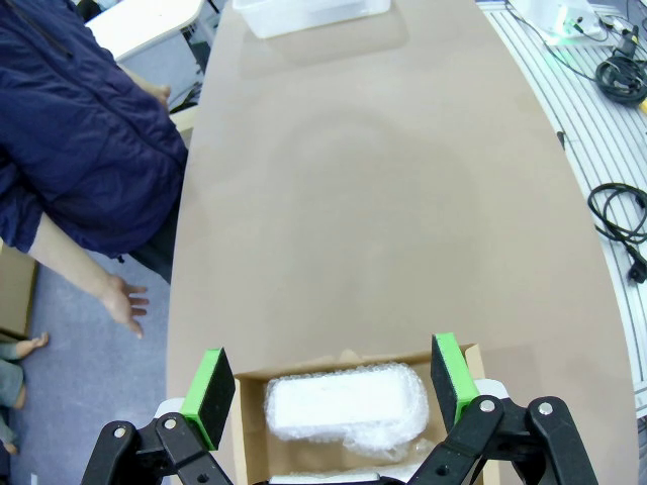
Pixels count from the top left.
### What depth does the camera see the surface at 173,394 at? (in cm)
43.9 centimetres

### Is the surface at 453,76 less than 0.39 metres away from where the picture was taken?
nope

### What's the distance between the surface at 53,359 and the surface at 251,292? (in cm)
205.4 centimetres

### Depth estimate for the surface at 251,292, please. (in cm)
47.2 centimetres

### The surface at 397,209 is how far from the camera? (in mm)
472 millimetres

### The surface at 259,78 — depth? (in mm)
641 millimetres

